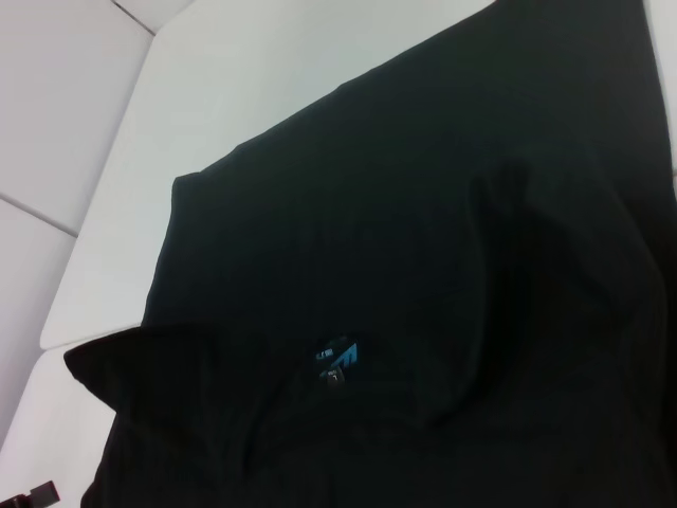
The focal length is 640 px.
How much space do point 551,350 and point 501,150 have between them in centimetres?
15.6

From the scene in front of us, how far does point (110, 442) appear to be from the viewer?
602 mm

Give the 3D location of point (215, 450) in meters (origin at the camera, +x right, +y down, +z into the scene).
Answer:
(-0.102, 0.152, 0.506)

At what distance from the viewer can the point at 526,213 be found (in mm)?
346

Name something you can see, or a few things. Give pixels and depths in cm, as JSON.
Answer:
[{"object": "label", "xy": [336, 355], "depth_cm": 46.0}]

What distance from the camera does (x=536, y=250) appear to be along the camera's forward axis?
0.35m

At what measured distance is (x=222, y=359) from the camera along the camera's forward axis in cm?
55.0

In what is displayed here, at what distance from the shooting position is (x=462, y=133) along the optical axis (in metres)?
0.48

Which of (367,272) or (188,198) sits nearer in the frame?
(367,272)

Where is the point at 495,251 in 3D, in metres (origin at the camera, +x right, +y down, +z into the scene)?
(0.086, -0.003, 0.365)

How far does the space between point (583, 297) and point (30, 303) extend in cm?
76.8

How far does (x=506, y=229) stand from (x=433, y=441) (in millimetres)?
130

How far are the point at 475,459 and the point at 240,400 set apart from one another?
222mm

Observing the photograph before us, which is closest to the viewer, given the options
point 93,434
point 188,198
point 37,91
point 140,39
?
point 93,434

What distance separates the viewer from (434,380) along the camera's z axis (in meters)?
0.39

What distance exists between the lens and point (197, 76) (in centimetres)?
88.9

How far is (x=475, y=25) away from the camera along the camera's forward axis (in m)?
0.52

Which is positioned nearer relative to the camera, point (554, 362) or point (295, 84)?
point (554, 362)
